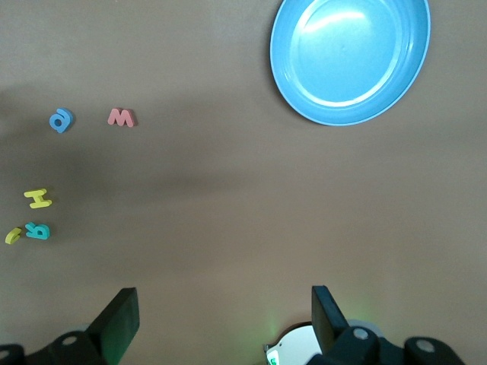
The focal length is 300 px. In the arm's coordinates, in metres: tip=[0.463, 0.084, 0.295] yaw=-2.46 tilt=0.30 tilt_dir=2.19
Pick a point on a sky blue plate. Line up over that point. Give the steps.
Sky blue plate: pixel (350, 58)
Spot straight below the gripper: (238, 142)
Error right in the picture ≈ 0.148 m
Error up in the picture ≈ 0.114 m
Picture right, in the arm's axes = (cos(yaw), sin(yaw)) = (cos(-2.46), sin(-2.46)) = (-0.777, -0.630)
Picture up, in the arm's axes = (-sin(yaw), cos(yaw)) = (0.630, -0.777)
Move = error right × picture right + error up × picture up = 0.148 × (-0.777, -0.630) + 0.114 × (0.630, -0.777) = (-0.043, -0.182) m
Target = tip + move = (0.463, 0.084) + (-0.043, -0.182) = (0.420, -0.098) m
Distance to move = √((-0.043)² + (-0.182)²) = 0.187 m
Lined up before the move (within 0.02 m)? 0.187 ≥ 0.02, so no
